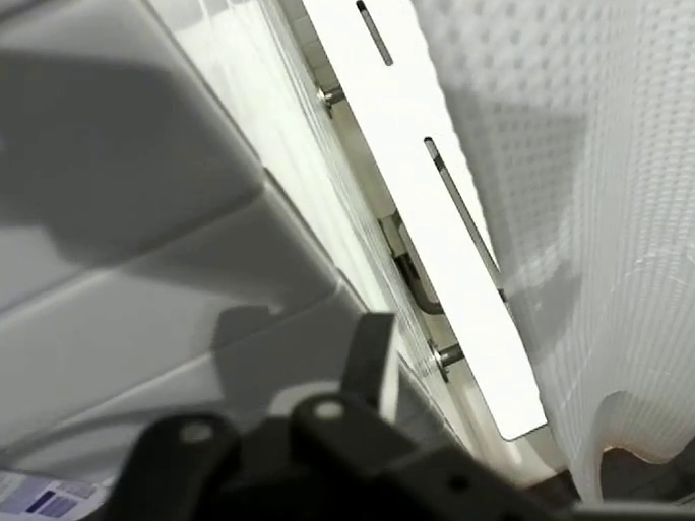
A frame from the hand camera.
Question: Determine whether the point at [453, 364] is positioned farther from the camera than the point at [36, 271]. (Y/N)
Answer: Y

Question: Guess how far the point at [453, 207] is from the lens. Report lengths in millimetres.
Answer: 1180 mm

Question: Is the point at [394, 212] nearer the camera than the point at [570, 206], or is it the reverse?
Answer: The point at [570, 206]

Question: The point at [53, 321] and the point at [453, 364]: distance in millimetres?
Answer: 1043 mm

Question: Find the depth of the point at [499, 224]. Report lengths in millimetres.
Answer: 249 mm

